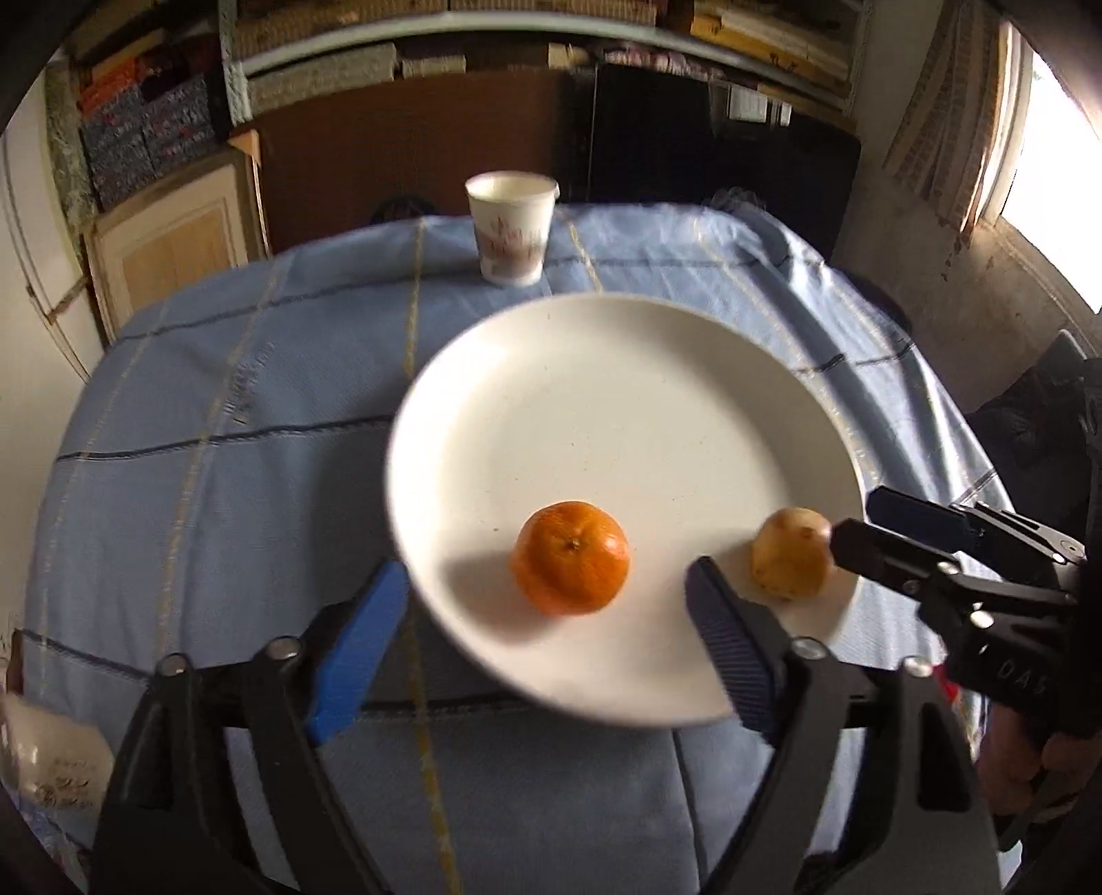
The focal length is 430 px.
Which side of centre, right or left, is the only one the brown fruit at [789, 562] is absent from?
a: right b: left

b: left

Drawing a vertical divider line midway between the brown fruit at [789, 562] and the cup at [512, 228], which side of it is the cup at [512, 228] on, right or left?
a: right b: left

b: left

